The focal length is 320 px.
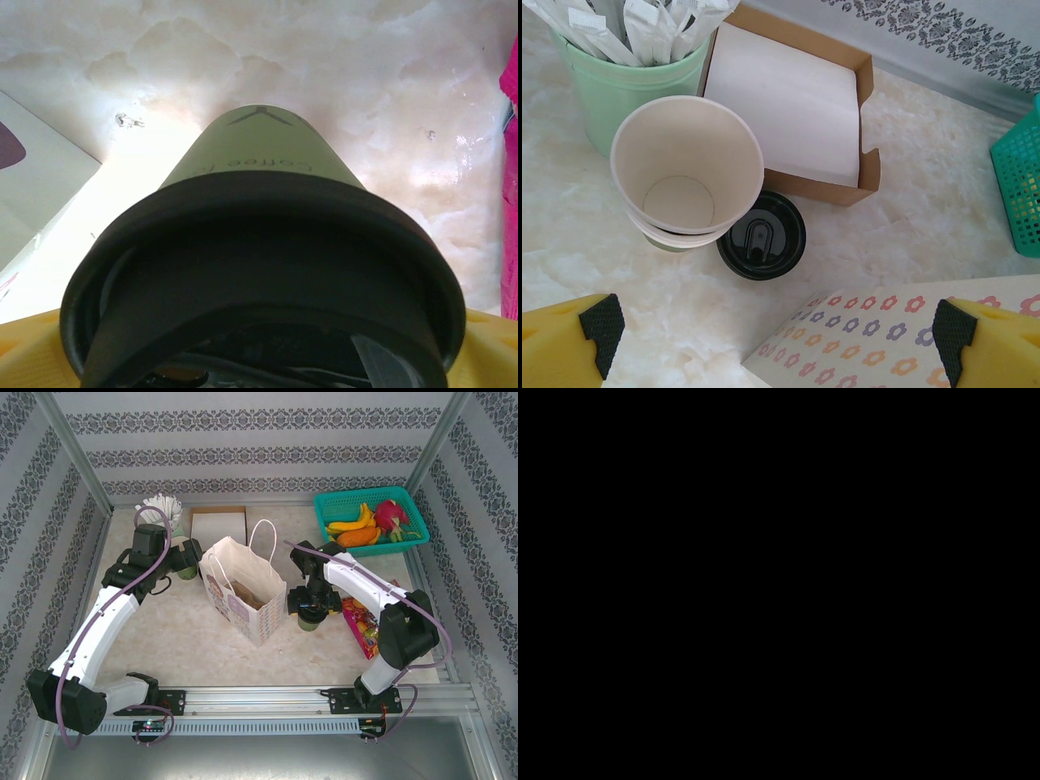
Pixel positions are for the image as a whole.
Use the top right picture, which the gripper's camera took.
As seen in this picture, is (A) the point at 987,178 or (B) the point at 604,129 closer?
(B) the point at 604,129

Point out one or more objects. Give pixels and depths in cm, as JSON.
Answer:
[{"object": "loose lid", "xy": [761, 236], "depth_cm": 33.2}, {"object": "stacked cream cups", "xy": [688, 165], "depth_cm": 26.9}]

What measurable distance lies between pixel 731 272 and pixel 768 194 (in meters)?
0.090

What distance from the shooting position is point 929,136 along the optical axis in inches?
19.97

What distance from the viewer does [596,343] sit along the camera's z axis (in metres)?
0.083

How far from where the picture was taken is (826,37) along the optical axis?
1.354 feet

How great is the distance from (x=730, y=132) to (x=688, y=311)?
0.611 feet

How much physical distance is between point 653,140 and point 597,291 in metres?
0.161

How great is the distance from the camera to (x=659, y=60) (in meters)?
0.199

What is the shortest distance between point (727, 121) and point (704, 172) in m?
0.076

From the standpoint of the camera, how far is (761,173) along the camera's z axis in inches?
7.88

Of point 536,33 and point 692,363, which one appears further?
point 536,33

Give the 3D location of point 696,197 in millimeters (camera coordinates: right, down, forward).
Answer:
(-71, 1, 288)

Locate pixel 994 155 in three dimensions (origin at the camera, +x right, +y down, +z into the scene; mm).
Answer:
(372, -70, 536)

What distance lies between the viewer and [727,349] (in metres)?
0.307

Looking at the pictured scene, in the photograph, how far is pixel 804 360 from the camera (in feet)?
0.751

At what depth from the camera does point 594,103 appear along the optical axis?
0.762 ft

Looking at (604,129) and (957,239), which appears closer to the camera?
(604,129)
